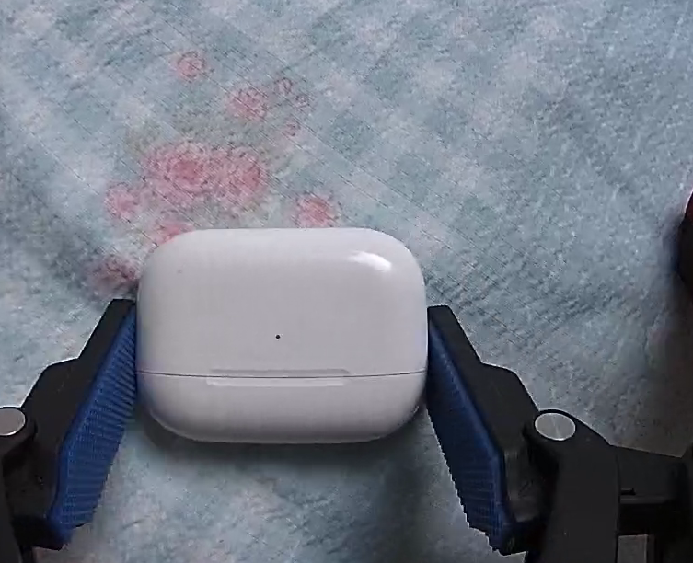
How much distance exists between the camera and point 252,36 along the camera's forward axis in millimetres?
125

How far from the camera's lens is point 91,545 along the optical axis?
0.105 meters

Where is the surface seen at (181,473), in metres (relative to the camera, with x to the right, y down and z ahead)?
(-0.033, 0.040, 0.109)

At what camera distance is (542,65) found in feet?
0.441

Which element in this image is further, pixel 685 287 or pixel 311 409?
pixel 685 287

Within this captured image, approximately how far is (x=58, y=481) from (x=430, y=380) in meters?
0.069

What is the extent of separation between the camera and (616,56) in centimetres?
13.9

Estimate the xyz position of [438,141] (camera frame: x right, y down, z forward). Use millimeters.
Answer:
(22, -32, 128)

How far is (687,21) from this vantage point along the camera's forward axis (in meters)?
0.146

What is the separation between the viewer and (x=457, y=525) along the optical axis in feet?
0.384

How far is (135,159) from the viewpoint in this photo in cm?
11.9

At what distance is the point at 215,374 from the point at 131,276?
1.23 inches

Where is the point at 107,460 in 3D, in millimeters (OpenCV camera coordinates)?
(-40, 32, 89)

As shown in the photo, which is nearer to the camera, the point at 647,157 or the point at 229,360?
the point at 229,360

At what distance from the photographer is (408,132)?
12.7 cm

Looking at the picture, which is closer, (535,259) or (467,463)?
(467,463)

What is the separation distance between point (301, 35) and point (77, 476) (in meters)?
0.106

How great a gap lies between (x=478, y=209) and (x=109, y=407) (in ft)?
0.288

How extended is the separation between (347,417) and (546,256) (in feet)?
0.196

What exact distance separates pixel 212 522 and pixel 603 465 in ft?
0.249

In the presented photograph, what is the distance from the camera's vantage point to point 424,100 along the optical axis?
128 mm
